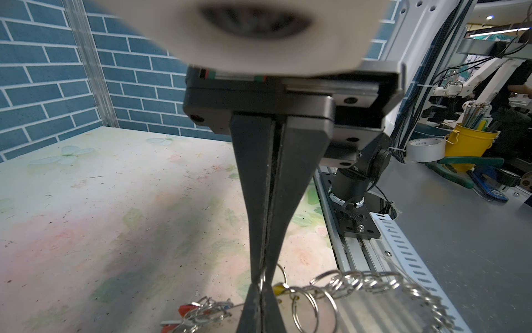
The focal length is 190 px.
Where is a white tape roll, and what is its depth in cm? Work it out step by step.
Location: (424, 149)
Endpoints: (425, 138), (425, 161)
Apparent size = 161 − 138 = 23 px
Actual size ≈ 7.2 cm
Distance from the camera = focal length × actual size ÷ apparent size = 190 × 7.2 ÷ 23 = 59.5 cm
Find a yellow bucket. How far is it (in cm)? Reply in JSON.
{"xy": [468, 142], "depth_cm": 54.4}
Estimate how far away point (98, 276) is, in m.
0.232
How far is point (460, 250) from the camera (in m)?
0.315
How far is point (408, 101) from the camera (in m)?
0.574
